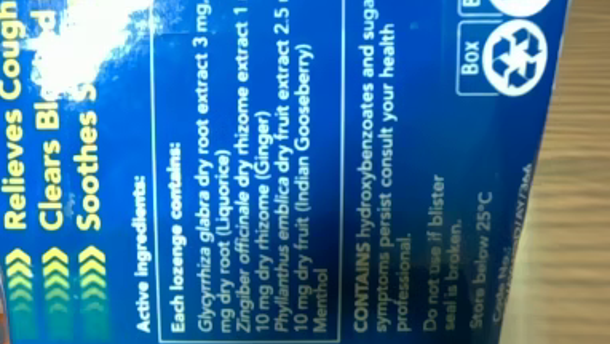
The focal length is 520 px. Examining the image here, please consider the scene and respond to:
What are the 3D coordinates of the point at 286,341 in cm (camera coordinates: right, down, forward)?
(-0.3, 2.2, 6.8)

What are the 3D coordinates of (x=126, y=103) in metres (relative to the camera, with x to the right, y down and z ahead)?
(-0.022, -0.008, 0.062)

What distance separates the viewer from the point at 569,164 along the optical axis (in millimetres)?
299

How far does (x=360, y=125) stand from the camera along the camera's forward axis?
0.07 m

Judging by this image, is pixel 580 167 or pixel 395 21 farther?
pixel 580 167

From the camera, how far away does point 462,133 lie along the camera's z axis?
66 millimetres

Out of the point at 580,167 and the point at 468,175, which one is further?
the point at 580,167

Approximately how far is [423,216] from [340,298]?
0.01 meters

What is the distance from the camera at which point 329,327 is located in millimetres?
68

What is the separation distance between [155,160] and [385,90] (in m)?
0.03

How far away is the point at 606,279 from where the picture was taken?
0.28 m

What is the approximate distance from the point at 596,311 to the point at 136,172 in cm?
28.3

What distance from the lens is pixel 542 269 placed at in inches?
11.33

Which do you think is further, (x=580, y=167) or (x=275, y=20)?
(x=580, y=167)

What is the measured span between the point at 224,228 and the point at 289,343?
0.70 inches

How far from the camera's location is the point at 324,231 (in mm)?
66

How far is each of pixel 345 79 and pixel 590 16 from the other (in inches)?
12.12

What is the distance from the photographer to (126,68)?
0.06 m

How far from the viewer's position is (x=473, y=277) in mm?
69

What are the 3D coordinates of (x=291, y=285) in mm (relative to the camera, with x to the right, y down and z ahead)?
(-2, 15, 67)

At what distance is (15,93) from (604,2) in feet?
1.12
